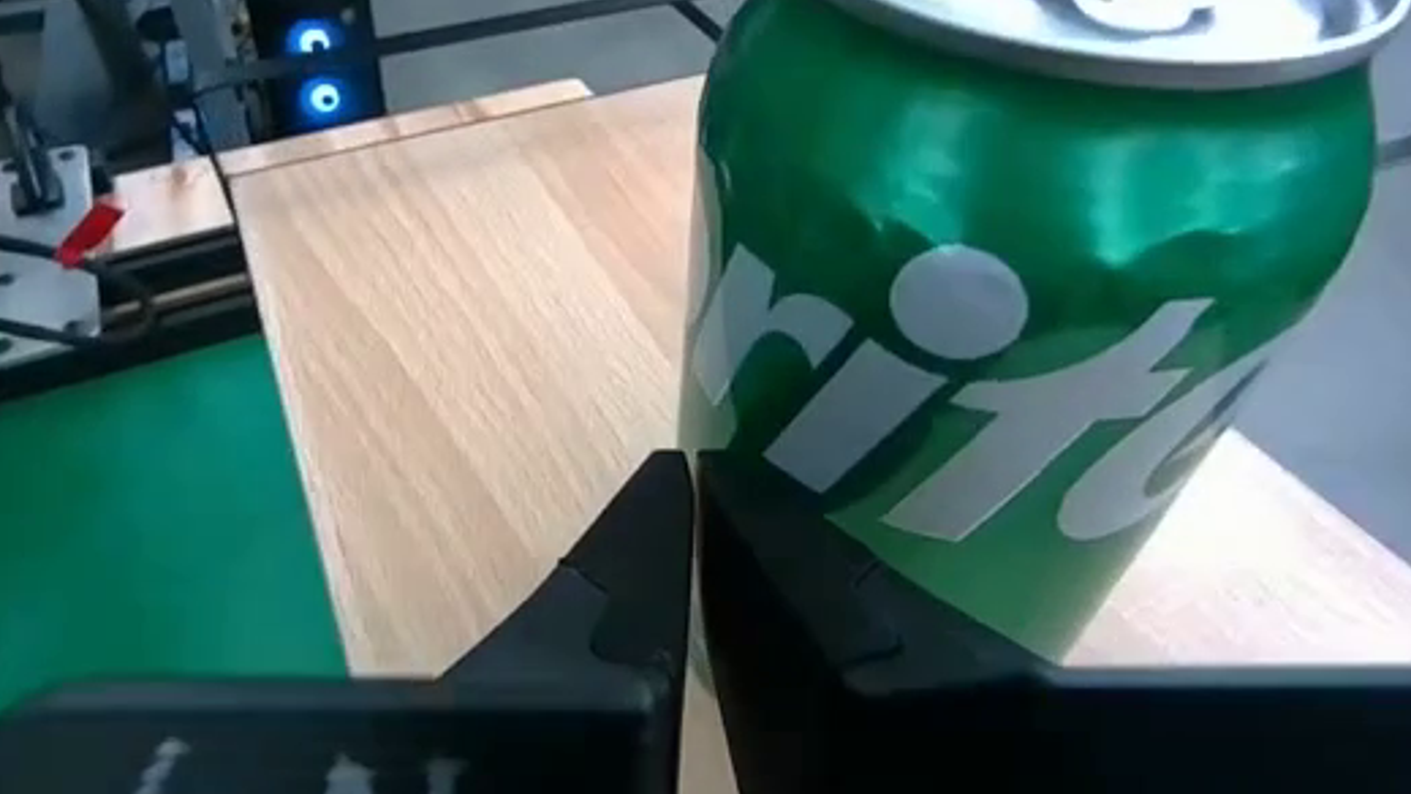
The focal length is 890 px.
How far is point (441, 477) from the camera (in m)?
0.191
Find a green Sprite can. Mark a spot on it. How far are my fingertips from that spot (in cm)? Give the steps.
Where the fingertips would meet: at (708, 495), depth ≈ 10.9 cm
Green Sprite can: at (1042, 131), depth ≈ 7.7 cm
Forward = object depth − fingertip depth = 7.7 − 10.9 = -3.2 cm
Right of the fingertips ≈ 2.6 cm
Down from the fingertips ≈ -3.7 cm
Distance = √(forward² + right² + down²) = √((-3.2)² + 2.6² + (-3.7)²) = 5.5 cm
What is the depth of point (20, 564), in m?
0.342
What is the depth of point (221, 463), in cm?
37.9
